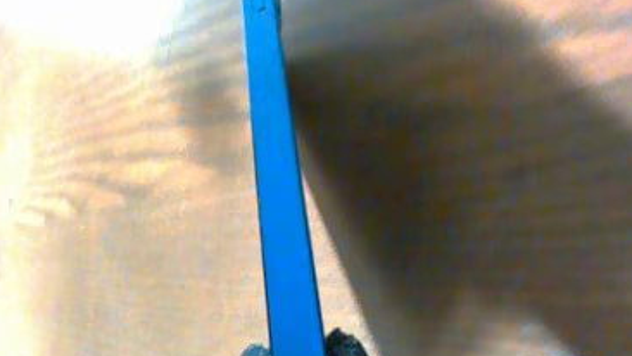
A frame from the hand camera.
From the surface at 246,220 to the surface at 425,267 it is 3.2in.
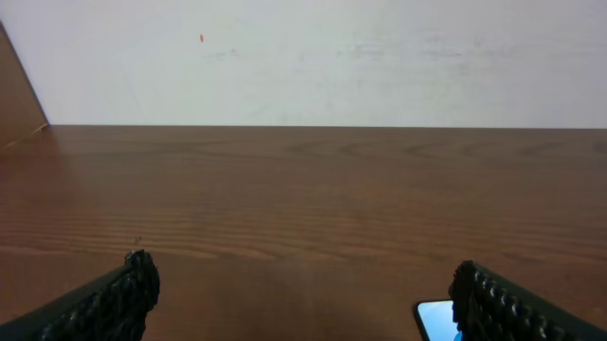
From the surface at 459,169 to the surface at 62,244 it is 21.1in.
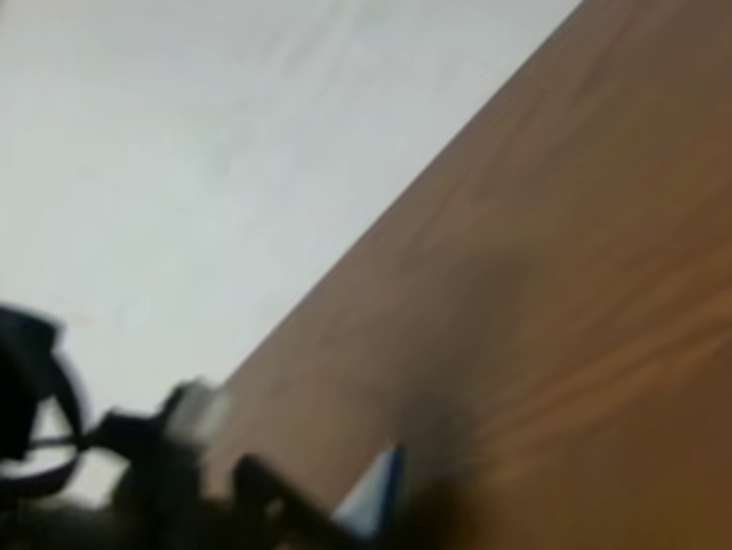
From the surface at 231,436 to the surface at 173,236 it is 7.5in.
